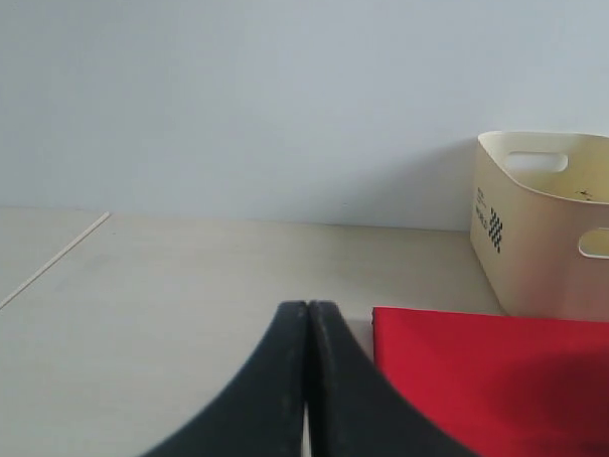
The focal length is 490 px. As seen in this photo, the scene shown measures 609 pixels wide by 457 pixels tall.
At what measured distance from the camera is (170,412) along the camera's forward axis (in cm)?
37.9

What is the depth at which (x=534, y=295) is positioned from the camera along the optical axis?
0.46 metres

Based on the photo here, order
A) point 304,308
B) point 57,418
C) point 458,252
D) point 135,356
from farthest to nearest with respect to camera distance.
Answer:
point 458,252 > point 135,356 > point 57,418 > point 304,308

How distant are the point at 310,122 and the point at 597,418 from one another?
0.42 metres

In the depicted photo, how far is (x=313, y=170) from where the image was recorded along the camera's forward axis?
2.121 feet

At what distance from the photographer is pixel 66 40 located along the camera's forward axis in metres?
0.59

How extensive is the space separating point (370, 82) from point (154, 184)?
0.32 metres

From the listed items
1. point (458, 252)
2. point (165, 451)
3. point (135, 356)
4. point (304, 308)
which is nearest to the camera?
point (165, 451)

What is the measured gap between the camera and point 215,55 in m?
0.59

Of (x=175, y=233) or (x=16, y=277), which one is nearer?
(x=16, y=277)

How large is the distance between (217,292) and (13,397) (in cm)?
19.8

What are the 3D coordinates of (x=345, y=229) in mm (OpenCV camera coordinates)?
(56, 1, 672)

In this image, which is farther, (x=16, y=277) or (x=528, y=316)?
(x=16, y=277)

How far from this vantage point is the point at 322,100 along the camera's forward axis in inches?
23.67

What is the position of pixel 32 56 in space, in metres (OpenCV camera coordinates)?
(-0.333, -0.211, 0.606)

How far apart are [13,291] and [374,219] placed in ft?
1.42

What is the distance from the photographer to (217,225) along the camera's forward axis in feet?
2.21

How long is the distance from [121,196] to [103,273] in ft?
0.54

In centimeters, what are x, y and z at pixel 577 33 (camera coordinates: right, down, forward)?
(30.1, -21.5, 54.2)

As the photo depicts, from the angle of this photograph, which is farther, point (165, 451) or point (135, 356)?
point (135, 356)

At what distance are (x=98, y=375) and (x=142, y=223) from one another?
0.975 feet

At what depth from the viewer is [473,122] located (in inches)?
23.57

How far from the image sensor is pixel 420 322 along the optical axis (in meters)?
0.45
